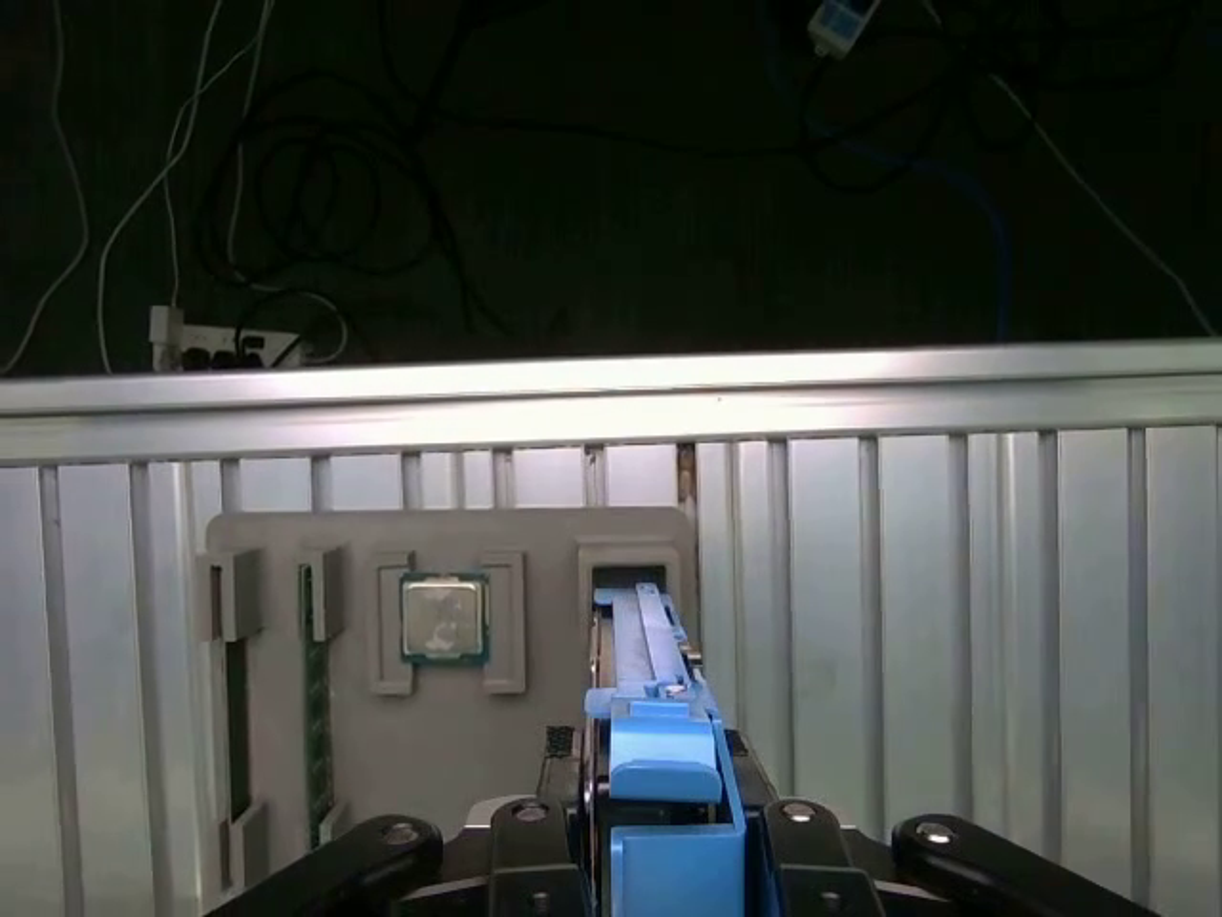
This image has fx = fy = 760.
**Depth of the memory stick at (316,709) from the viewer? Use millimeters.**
I'd estimate 305 mm.

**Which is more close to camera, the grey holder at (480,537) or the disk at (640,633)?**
The disk, it seems.

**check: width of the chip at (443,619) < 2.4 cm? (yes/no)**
No.

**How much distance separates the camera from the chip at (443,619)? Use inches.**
The chip at (443,619) sits about 12.1 in away.

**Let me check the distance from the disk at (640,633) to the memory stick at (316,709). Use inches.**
Roughly 6.8 in in a straight line.

